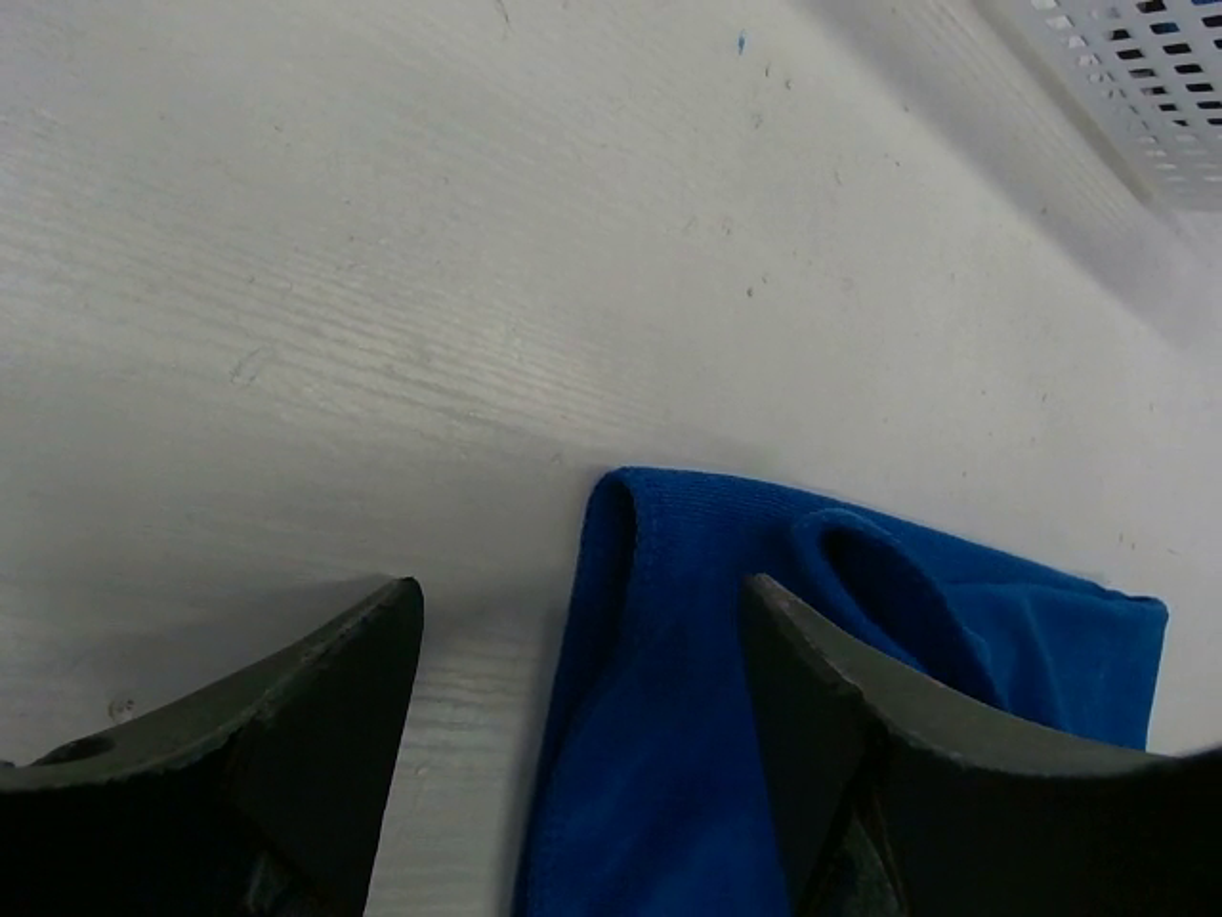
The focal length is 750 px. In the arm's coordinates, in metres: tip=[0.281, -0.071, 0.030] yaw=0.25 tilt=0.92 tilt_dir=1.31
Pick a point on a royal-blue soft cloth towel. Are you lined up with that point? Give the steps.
Royal-blue soft cloth towel: pixel (652, 826)
Spot straight below the gripper: (528, 566)
Gap right in the image ≈ 0.033 m
Gap up in the image ≈ -0.070 m
Image right, in the arm's axes = (cos(yaw), sin(yaw)) = (cos(0.25), sin(0.25)) = (0.969, 0.247)
Image up, in the arm's axes = (-sin(yaw), cos(yaw)) = (-0.247, 0.969)
Move = gap right × image right + gap up × image up = 0.033 × (0.969, 0.247) + (-0.070) × (-0.247, 0.969) = (0.049, -0.060) m
Target = tip + move = (0.281, -0.071) + (0.049, -0.060) = (0.330, -0.131) m
Length of the move = √(0.049² + (-0.060)²) = 0.077 m
Lined up (within 0.02 m)? 0.077 ≥ 0.02, so no
